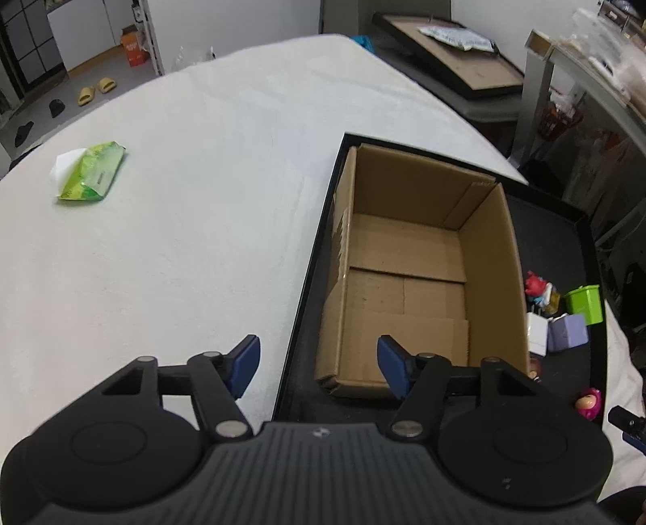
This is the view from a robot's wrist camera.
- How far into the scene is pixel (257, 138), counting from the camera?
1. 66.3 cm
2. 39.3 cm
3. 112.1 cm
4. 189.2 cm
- 2.
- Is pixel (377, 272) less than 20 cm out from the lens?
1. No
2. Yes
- 1.
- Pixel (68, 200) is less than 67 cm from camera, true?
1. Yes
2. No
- 1.
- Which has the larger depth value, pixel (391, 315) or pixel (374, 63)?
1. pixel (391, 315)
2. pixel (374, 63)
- 2.
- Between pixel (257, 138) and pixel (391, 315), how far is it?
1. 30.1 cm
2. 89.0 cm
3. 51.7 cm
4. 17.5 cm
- 1.
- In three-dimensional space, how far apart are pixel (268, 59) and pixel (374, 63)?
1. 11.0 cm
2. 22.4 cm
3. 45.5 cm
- 2.
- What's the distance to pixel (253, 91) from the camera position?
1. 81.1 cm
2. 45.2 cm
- 2.
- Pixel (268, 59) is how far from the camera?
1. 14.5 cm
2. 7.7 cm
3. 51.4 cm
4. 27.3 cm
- 3.
